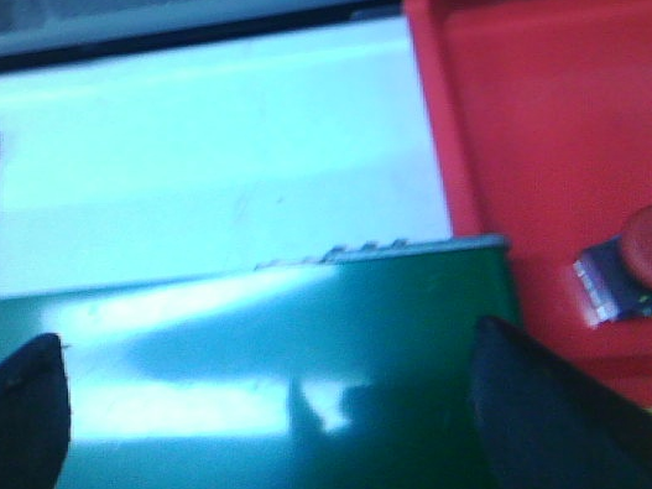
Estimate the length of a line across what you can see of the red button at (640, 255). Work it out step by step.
True size ≈ 2.8 cm
Edge pixels: (640, 209), (640, 281)
Size in pixels = 281 - 209 = 72 px
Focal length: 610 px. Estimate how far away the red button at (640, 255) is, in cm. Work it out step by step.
Distance from the camera = focal length · true size / size in pixels = 610 · 2.8 / 72 = 23.7 cm
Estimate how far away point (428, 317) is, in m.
0.26
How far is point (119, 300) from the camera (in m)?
0.28
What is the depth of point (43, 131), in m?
0.40
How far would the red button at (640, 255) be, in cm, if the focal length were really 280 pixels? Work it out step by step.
Distance from the camera = focal length · true size / size in pixels = 280 · 2.8 / 72 = 10.9 cm
